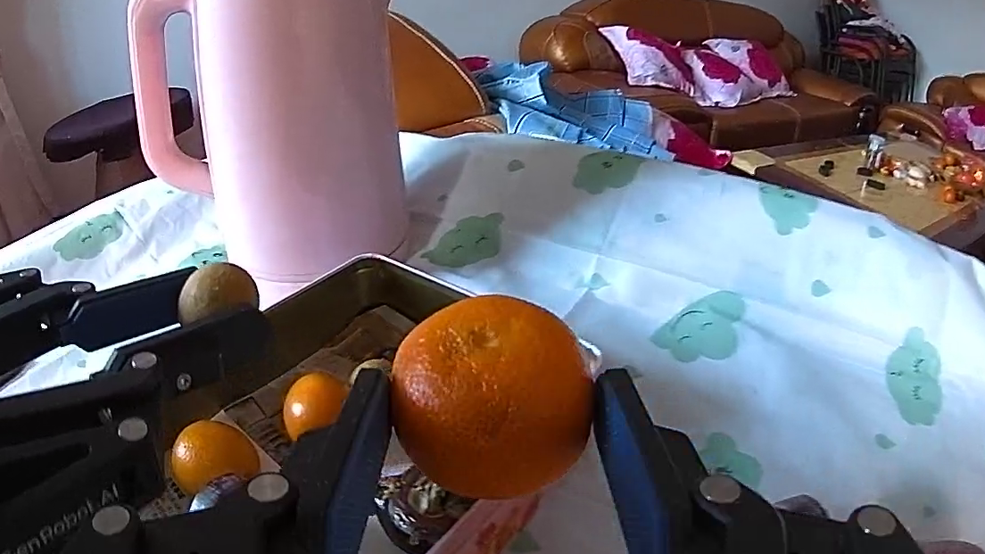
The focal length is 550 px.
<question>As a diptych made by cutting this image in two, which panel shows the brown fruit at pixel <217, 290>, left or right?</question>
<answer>left</answer>
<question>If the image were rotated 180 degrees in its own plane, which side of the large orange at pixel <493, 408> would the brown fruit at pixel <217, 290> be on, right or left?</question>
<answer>right</answer>
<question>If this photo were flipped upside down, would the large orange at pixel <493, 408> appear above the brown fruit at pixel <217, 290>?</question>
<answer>yes</answer>
